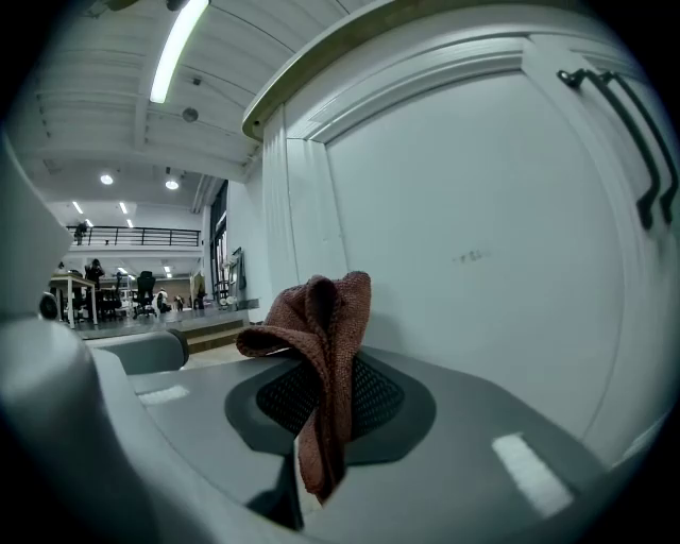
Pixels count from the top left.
The reddish-brown cloth at (318, 351) has a depth from the camera of 8.3cm.
The spot at pixel (216, 210) has a depth from the camera of 458.3cm.
The spot at pixel (469, 202) has a depth from the camera of 7.4cm.
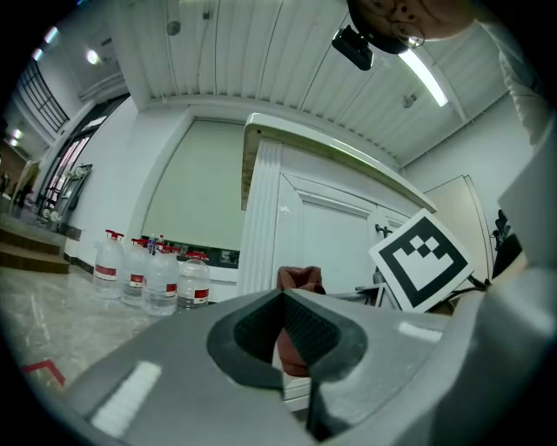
The spot at pixel (347, 115) has a depth from the camera of 172.9cm.
The spot at pixel (223, 219) has a depth from the camera of 137.1cm.
The spot at pixel (323, 235) has a depth from the camera of 24.7cm.
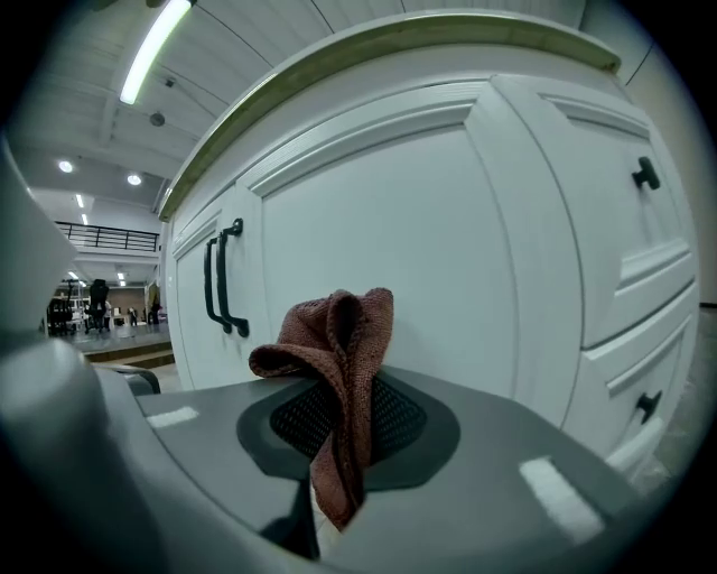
The cloth at (336, 338) has a depth from the camera of 9.2cm.
The spot at pixel (235, 255) has a depth from the camera of 15.8cm.
The spot at pixel (420, 267) has a depth from the camera of 10.0cm.
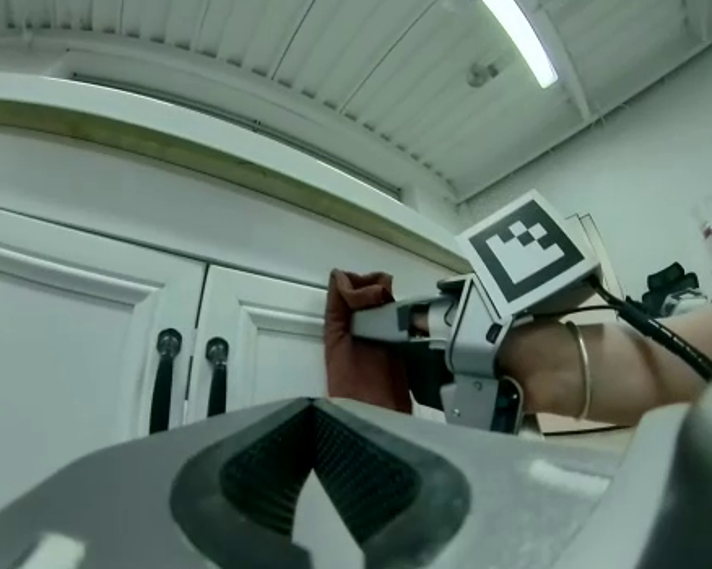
The cloth at (358, 347) has a depth from the camera of 22.6cm.
The spot at pixel (374, 111) has a depth from the camera of 210.5cm.
The spot at pixel (324, 425) has a depth from the camera of 9.6cm.
